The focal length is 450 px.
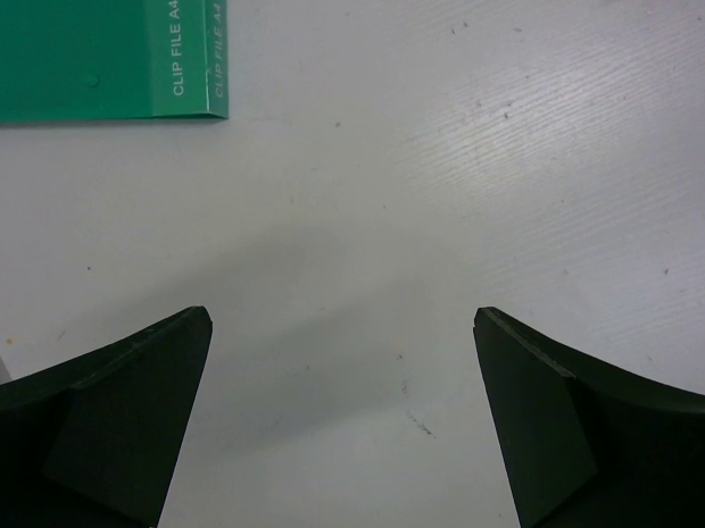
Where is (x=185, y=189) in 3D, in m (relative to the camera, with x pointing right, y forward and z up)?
(-0.106, 0.284, 0.048)

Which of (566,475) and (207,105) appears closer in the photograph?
(566,475)

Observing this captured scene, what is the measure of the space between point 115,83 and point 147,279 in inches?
4.79

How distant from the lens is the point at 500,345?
12.3 cm

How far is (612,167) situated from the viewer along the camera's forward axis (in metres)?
0.26

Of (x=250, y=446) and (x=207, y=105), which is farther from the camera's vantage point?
(x=250, y=446)

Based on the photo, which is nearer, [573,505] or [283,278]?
[573,505]

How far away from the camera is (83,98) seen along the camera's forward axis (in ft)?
0.87

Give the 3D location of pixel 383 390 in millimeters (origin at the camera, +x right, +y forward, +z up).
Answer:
(21, 291, -83)

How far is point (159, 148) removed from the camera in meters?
0.28

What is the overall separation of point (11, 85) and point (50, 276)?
121 millimetres

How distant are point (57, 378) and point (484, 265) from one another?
23.6cm

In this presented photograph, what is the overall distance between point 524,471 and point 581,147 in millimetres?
218

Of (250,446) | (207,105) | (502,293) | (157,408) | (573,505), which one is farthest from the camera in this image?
(250,446)

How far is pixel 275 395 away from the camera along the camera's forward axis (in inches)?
11.73

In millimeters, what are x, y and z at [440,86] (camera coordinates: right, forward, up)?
(52, 263, 105)

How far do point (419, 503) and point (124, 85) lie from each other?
0.33 m

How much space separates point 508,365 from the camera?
0.12 meters

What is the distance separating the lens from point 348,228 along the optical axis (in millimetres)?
279

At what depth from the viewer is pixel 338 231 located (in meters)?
0.28

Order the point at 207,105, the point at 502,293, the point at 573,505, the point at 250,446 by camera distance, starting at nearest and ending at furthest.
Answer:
the point at 573,505, the point at 207,105, the point at 502,293, the point at 250,446

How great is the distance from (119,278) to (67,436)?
0.24 meters

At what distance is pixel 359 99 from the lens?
26.8 cm
